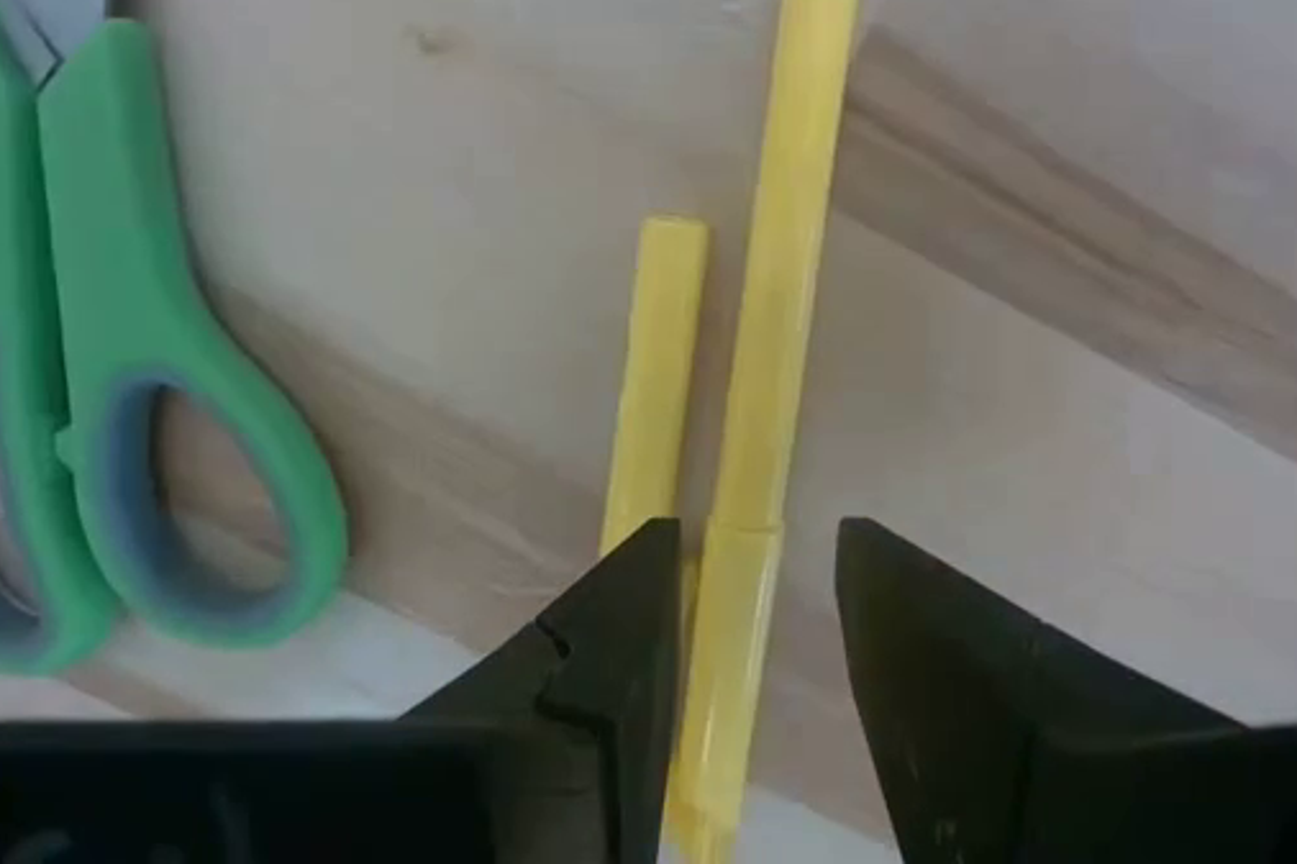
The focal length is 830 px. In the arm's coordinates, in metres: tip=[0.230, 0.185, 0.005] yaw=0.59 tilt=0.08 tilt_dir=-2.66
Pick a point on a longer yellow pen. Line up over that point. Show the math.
Longer yellow pen: at (765, 326)
Going straight down, the gripper lands at: (761, 506)
Gap right in the image ≈ -0.001 m
Gap up in the image ≈ 0.026 m
Image right, in the arm's axes = (cos(yaw), sin(yaw)) = (cos(0.59), sin(0.59)) = (0.831, 0.556)
Image up, in the arm's axes = (-sin(yaw), cos(yaw)) = (-0.556, 0.831)
Move = gap right × image right + gap up × image up = -0.001 × (0.831, 0.556) + 0.026 × (-0.556, 0.831) = (-0.015, 0.021) m
Goal = tip + move = (0.230, 0.185) + (-0.015, 0.021) = (0.215, 0.206) m
Distance to move = √((-0.015)² + 0.021²) = 0.026 m
Already lined up (within 0.02 m)? 0.026 ≥ 0.02, so no
